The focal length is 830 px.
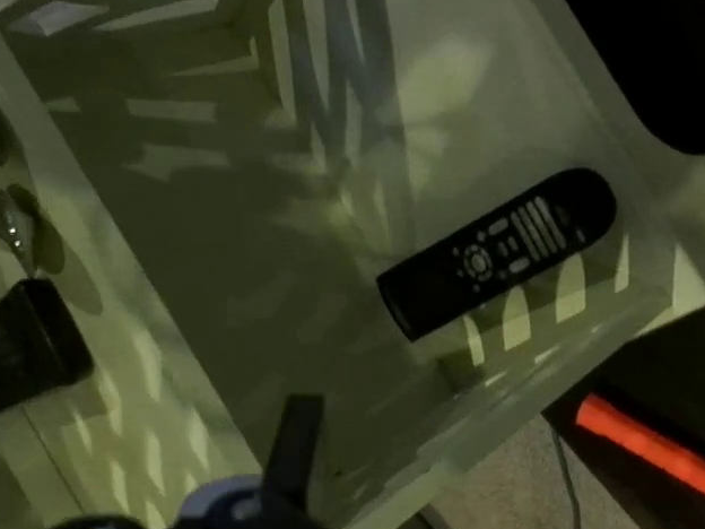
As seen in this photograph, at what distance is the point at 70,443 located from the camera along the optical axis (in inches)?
18.66

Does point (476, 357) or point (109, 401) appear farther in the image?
point (476, 357)

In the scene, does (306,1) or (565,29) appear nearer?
(565,29)

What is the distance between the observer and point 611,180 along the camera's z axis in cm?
51.7

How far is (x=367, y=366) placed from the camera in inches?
26.26

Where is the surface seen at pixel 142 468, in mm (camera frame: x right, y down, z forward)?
(-103, 101, 407)

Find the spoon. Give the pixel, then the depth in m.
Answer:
[20,227], 0.376 m

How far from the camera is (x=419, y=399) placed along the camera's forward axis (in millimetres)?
676

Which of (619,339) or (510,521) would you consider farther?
(510,521)

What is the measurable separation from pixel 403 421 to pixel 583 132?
27.3cm

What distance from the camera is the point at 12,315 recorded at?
39.9cm

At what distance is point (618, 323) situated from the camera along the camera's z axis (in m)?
0.489

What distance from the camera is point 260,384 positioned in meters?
0.620

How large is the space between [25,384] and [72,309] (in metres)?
0.061

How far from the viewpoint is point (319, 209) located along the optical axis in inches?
27.96

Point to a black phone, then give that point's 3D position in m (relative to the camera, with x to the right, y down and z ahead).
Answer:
[24, 349], at (-0.156, 0.041, 0.403)

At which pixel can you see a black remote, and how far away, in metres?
[498, 253], 0.578 metres

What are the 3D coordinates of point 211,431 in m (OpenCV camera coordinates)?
(-0.057, 0.068, 0.336)

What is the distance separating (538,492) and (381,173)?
92.1 cm

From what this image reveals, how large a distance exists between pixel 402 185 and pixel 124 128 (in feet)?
0.716
